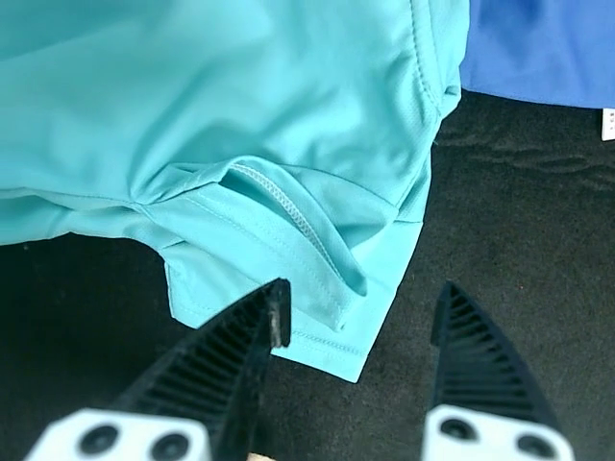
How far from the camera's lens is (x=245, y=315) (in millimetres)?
115

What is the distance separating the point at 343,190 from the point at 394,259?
5.3 cm

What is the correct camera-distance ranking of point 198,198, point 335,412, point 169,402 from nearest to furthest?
point 169,402 < point 198,198 < point 335,412

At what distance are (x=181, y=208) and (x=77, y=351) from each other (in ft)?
0.403

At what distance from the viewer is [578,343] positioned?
0.852ft

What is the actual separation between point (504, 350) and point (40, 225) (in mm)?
212

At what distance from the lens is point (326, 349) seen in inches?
9.76

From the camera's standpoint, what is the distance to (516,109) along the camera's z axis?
0.760 ft

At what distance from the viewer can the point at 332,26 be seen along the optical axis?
19.7cm

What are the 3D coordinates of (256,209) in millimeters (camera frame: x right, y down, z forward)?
(-29, -10, 198)

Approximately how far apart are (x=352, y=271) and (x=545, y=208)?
0.122 metres

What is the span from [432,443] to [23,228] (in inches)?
8.47

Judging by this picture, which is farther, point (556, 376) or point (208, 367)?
point (556, 376)

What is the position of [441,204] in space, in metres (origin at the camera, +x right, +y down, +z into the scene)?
(0.068, -0.015, 0.241)

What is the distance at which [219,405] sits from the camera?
0.086m

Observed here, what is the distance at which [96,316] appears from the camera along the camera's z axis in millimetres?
248

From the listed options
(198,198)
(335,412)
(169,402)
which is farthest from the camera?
(335,412)

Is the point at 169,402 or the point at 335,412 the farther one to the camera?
the point at 335,412

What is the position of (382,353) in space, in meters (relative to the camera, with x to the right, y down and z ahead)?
(0.038, 0.073, 0.256)

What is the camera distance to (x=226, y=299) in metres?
0.230

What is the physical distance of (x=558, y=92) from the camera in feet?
0.705

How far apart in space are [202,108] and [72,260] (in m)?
0.118

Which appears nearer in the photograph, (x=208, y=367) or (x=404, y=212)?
(x=208, y=367)
